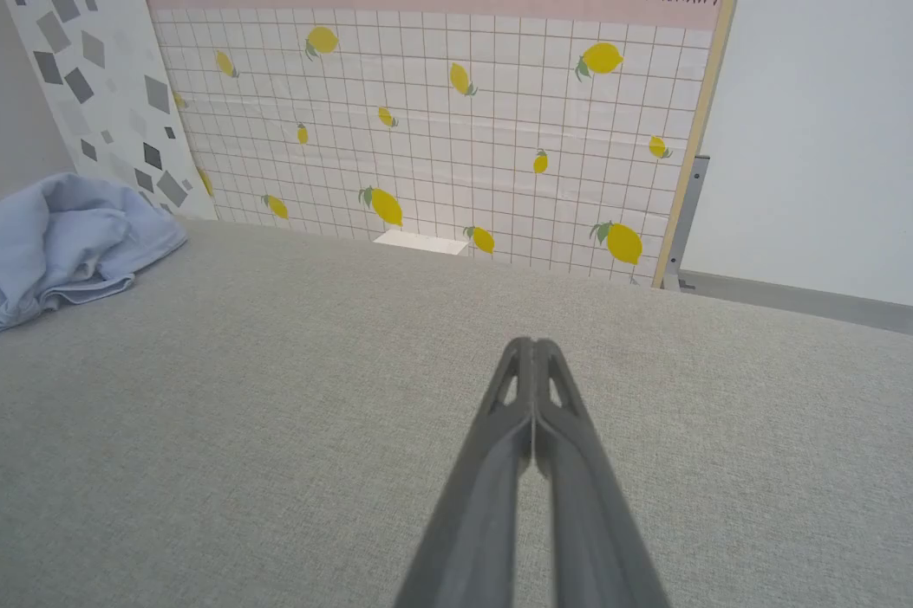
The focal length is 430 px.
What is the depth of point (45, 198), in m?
0.389
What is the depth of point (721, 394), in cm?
33.0
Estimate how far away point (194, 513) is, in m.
0.236
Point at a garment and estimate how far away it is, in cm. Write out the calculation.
Position in the image: (72, 232)
Opposite edges: (41, 180), (82, 302)
Size in pixels = √((82 − 41)² + (302 − 180)²) = 129 px
Real size ≈ 12.0 cm
Depth = focal length × real size ÷ size in pixels = 430 × 12.0 ÷ 129 = 40.0 cm
